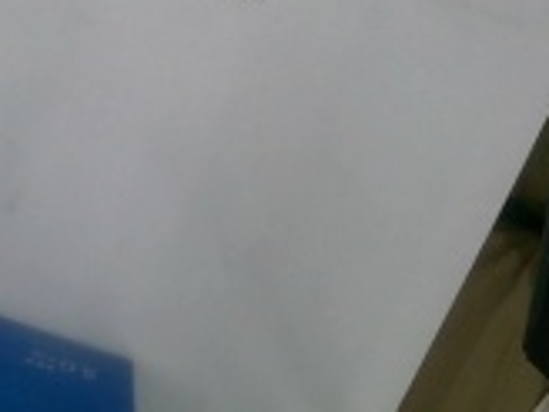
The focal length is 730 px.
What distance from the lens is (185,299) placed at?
0.357 metres

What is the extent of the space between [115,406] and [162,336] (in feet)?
0.197

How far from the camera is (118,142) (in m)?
0.333

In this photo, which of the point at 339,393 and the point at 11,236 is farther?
the point at 339,393

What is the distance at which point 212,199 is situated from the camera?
0.350m

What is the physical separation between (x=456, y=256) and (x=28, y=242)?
21.2 cm

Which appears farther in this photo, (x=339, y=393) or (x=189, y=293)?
(x=339, y=393)

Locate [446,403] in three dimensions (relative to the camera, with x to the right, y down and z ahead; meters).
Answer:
(0.119, 0.141, 0.557)

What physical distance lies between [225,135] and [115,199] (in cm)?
6.0

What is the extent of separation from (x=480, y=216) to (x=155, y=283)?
16.4 centimetres

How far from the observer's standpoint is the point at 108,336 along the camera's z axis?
0.352 m

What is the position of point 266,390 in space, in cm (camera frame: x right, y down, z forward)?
(-0.6, 9.3, 37.8)

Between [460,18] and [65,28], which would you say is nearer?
[65,28]

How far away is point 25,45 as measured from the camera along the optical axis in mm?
313

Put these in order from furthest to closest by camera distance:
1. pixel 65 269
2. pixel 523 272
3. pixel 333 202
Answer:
pixel 523 272 > pixel 333 202 > pixel 65 269

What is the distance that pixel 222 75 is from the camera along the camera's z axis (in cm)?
33.7

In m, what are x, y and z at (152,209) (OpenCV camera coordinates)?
(-0.059, 0.002, 0.344)

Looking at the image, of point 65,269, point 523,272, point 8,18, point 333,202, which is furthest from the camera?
point 523,272

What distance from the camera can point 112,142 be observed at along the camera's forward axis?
0.332m

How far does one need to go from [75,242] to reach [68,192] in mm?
25

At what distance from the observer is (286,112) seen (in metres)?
0.349

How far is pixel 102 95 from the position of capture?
32.6 cm

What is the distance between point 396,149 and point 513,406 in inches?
10.19
